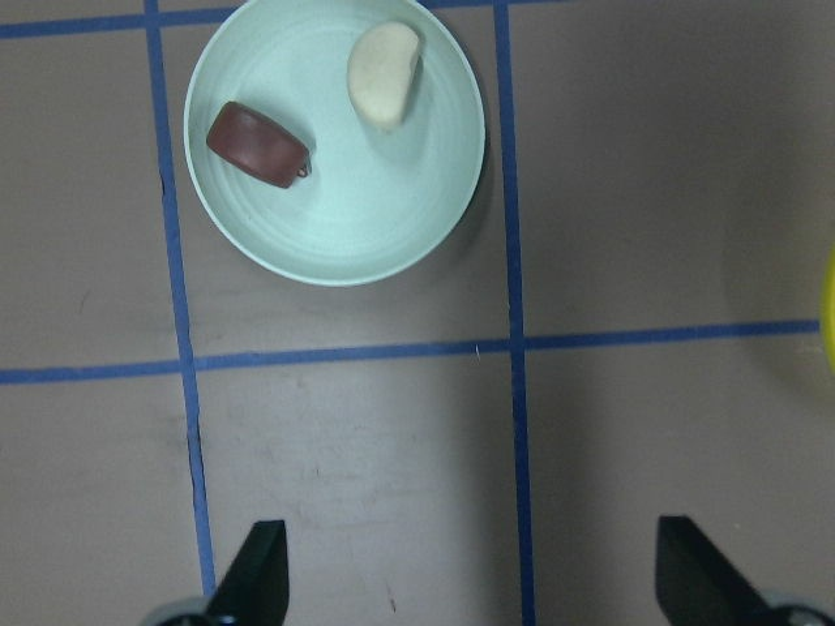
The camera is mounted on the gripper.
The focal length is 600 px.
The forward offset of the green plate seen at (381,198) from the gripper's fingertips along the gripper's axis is 28.0 centimeters.
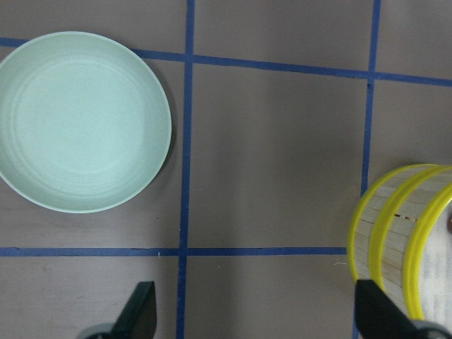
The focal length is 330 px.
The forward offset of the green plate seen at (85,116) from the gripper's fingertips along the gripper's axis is 23.5 centimeters.
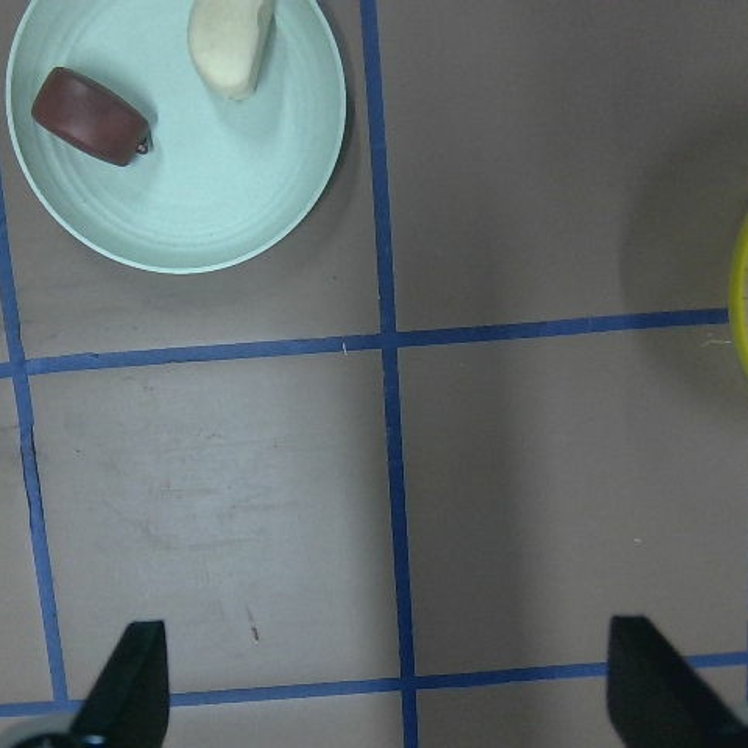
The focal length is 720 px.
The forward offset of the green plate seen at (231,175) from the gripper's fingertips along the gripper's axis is 30.8 centimeters.
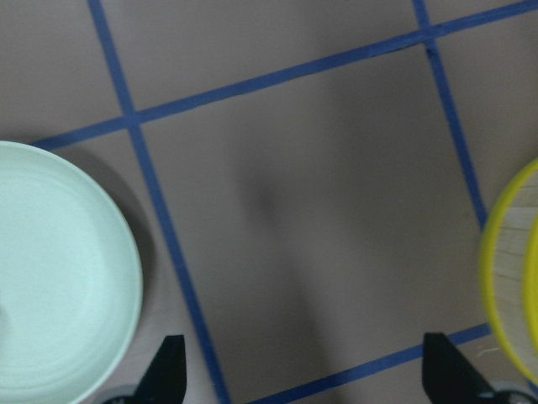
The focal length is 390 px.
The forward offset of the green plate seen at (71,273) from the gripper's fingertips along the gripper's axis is 13.5 centimeters.
